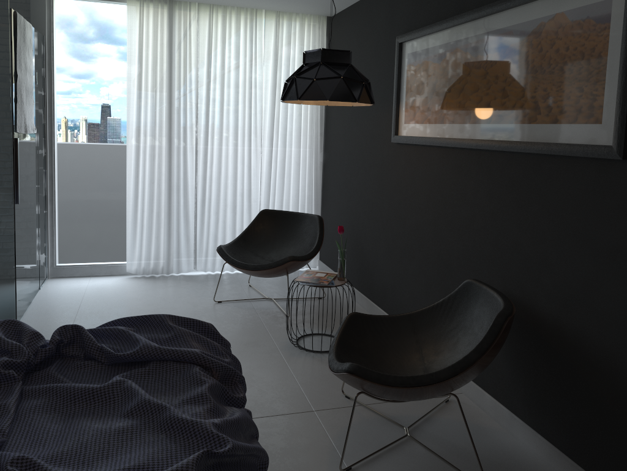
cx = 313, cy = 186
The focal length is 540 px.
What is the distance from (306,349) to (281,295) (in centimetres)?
116

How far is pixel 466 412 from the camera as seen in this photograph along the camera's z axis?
9.05ft

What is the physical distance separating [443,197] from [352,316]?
0.91 m

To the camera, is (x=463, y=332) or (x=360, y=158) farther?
(x=360, y=158)

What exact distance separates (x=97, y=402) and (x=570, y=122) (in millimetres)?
2032

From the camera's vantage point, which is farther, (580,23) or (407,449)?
(407,449)

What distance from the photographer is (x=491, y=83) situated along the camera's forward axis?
2735mm

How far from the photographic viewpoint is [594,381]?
210 centimetres

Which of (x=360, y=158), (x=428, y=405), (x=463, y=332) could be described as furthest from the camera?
(x=360, y=158)

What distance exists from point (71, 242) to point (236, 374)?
11.6 ft

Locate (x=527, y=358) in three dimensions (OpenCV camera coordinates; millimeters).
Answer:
(979, 782, 2474)

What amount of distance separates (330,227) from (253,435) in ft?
11.2

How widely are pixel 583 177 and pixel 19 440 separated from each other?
7.04ft

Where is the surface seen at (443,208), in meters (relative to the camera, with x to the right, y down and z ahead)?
(0.76, 0.13, 3.19)

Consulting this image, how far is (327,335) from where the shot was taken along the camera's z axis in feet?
12.2

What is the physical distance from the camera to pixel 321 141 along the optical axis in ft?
17.5

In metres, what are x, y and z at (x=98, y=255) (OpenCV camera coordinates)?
(-1.97, 0.63, 4.98)

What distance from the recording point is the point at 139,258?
4955 mm

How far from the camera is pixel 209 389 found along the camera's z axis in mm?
1719

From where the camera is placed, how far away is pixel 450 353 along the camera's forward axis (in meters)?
2.57

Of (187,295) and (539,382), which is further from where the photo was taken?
(187,295)

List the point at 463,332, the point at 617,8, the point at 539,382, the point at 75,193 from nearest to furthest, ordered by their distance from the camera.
1. the point at 617,8
2. the point at 539,382
3. the point at 463,332
4. the point at 75,193

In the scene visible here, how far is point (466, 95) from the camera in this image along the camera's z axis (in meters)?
2.95
